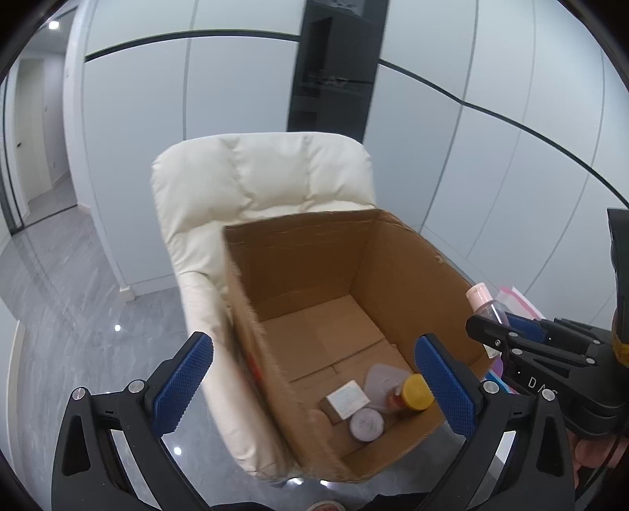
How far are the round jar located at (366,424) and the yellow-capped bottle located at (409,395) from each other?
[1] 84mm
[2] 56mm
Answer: 1
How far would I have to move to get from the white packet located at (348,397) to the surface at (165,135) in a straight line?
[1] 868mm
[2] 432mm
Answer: 1
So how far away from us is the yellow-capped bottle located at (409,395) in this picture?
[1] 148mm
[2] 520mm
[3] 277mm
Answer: 3
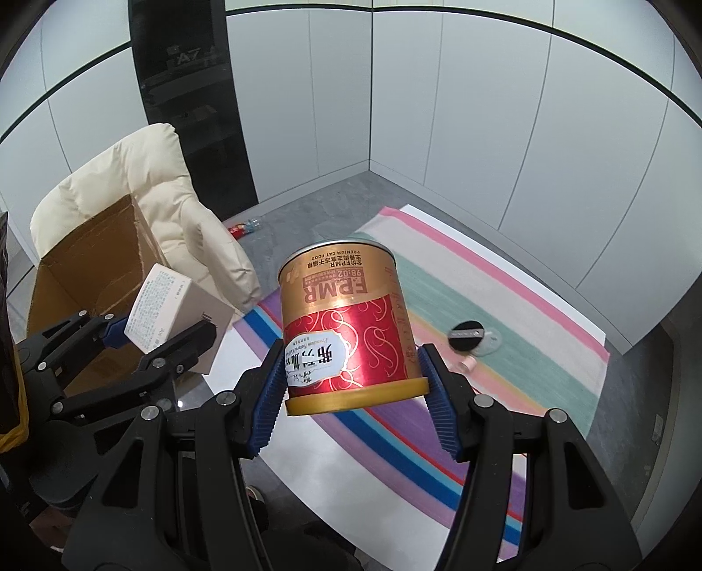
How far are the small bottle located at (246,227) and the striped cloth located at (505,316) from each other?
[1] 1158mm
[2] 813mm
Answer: 1
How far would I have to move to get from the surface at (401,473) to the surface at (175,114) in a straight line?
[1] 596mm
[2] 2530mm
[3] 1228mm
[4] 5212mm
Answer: 3
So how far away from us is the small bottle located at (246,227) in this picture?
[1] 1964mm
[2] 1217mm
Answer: 2
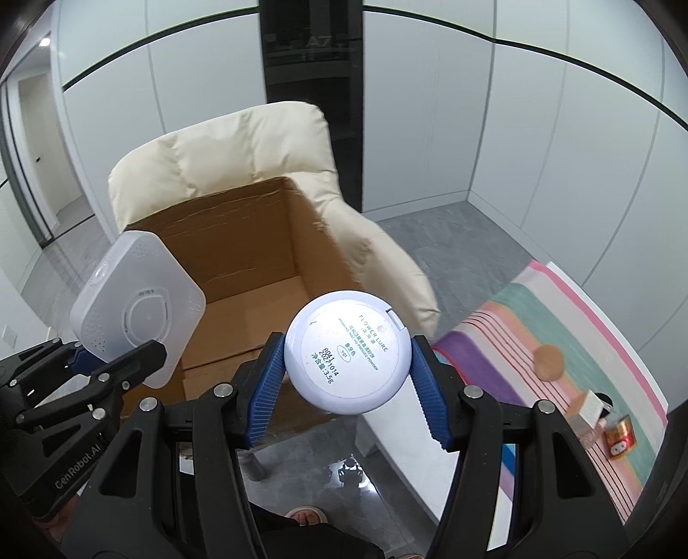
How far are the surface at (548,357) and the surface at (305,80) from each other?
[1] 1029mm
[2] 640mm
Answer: 1
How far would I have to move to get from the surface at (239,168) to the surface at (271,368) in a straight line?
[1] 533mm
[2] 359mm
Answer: 1
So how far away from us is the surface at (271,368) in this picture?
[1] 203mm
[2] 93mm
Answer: 2
